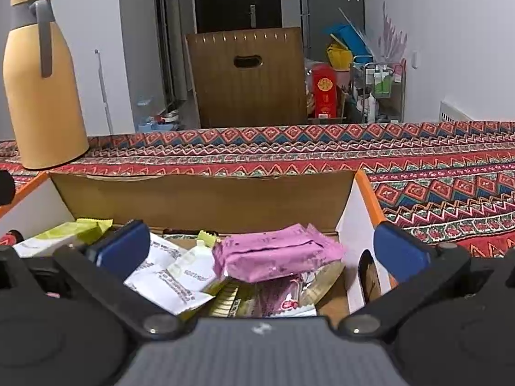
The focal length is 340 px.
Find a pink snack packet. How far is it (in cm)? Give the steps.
Position in the image: (308, 252)
Edges: (214, 264), (338, 243)
Size in pixels = √((338 - 214)² + (264 - 243)²) = 126 px
True size ≈ 8.9 cm
Distance = focal length · true size / size in pixels = 340 · 8.9 / 126 = 24.0 cm
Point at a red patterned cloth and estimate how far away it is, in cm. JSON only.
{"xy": [491, 187], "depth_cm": 36.4}
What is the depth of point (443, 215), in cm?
32.5
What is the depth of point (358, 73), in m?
2.003
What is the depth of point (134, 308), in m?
0.060
